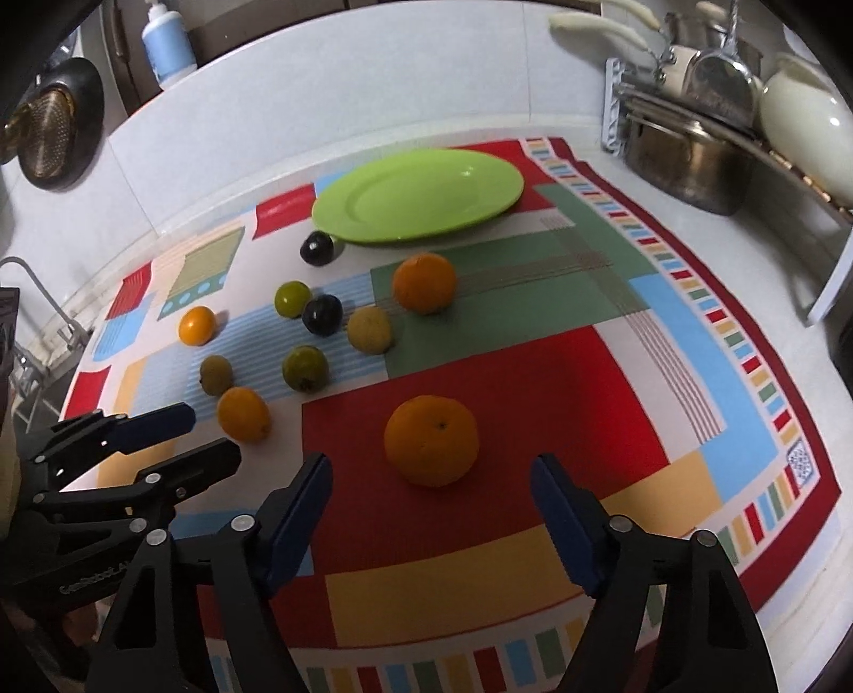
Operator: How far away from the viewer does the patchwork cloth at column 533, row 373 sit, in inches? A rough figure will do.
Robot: 7 in
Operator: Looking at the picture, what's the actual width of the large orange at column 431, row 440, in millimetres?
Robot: 40 mm
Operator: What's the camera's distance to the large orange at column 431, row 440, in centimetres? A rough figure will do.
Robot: 13 cm
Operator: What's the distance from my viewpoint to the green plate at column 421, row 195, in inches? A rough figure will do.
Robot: 12 in
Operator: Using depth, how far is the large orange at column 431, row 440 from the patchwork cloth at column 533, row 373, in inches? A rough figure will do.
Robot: 3 in
